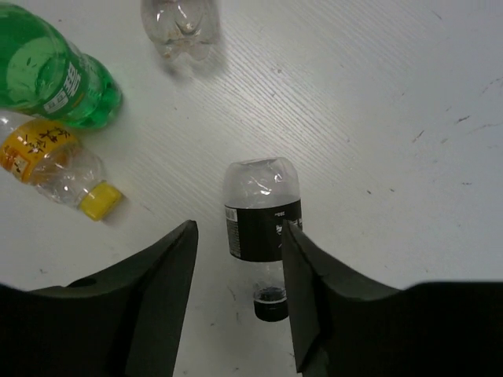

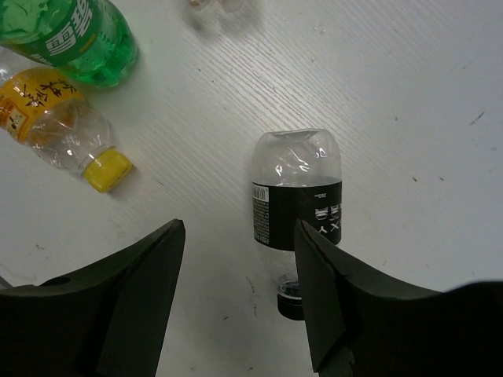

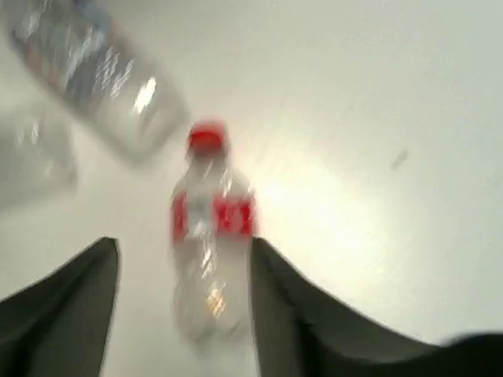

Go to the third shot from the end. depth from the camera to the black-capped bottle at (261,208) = 23.0cm
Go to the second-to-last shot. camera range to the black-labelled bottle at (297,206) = 19.5cm
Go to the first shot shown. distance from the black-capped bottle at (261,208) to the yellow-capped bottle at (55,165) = 17.1cm
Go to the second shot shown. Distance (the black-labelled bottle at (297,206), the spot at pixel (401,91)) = 13.9cm
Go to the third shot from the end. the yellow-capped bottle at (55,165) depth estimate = 24.8cm
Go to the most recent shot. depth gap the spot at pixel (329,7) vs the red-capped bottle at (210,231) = 9.4cm
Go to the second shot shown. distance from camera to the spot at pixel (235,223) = 25.7cm
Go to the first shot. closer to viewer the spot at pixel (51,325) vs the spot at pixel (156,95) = the spot at pixel (51,325)
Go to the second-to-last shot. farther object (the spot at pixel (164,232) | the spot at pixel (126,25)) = the spot at pixel (126,25)
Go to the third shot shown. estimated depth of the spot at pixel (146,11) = 43.0cm
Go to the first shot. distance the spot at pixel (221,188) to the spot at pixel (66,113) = 13.7cm
